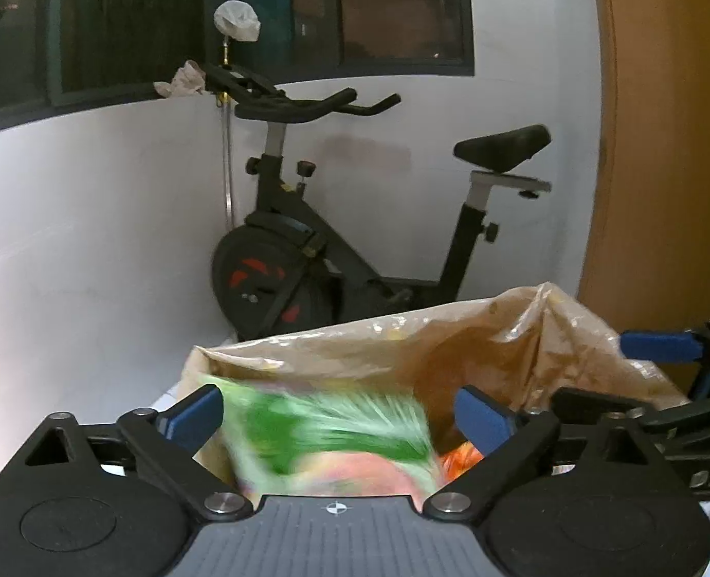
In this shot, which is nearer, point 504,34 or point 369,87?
point 504,34

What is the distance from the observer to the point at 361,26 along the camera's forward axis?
117.5cm

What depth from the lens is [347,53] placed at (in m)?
1.245

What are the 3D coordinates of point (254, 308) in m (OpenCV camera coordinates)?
(-0.337, 0.066, 1.284)

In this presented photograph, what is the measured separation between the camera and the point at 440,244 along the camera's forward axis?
49.69 inches

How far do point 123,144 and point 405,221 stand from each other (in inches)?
37.09

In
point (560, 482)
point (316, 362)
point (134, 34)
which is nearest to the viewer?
point (560, 482)

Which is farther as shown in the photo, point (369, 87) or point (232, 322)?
point (232, 322)

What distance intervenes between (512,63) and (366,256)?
83.0 centimetres

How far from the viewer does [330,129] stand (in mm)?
1251

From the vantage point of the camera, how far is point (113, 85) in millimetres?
976

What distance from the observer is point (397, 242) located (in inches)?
52.25

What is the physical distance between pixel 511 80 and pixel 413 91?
1.016 feet

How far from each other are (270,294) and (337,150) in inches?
21.20

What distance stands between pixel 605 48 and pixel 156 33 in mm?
1414

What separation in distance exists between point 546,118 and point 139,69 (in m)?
1.338

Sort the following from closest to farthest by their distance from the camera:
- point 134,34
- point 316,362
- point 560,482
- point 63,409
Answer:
point 560,482
point 316,362
point 63,409
point 134,34

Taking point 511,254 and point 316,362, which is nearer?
point 316,362

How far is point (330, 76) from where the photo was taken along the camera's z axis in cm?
127.0

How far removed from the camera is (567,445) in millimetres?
84

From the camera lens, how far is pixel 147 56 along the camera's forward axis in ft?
3.516

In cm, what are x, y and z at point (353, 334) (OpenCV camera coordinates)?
(-0.1, 3.0, 25.4)

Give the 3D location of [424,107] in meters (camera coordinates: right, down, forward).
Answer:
(0.221, -0.563, 1.106)
